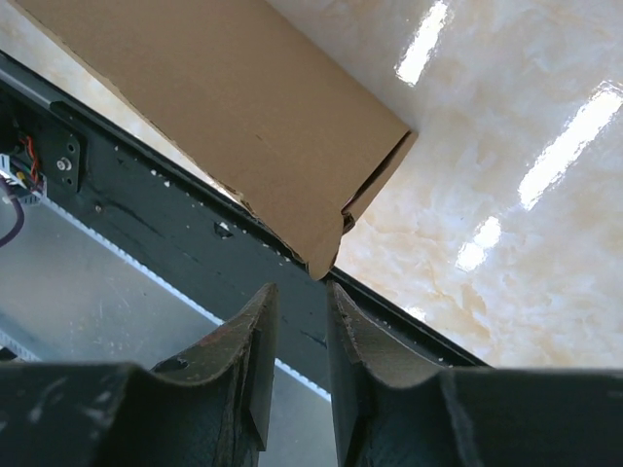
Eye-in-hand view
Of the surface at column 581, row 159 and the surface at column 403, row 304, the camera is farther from the surface at column 403, row 304.
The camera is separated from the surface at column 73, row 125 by 36.4 centimeters.
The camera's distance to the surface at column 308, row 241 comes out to 15.4 centimeters.
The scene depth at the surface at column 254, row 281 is 36.0 centimeters.
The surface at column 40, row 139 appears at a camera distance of 37.9 centimeters.
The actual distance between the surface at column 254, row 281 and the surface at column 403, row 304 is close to 13.8 centimeters.
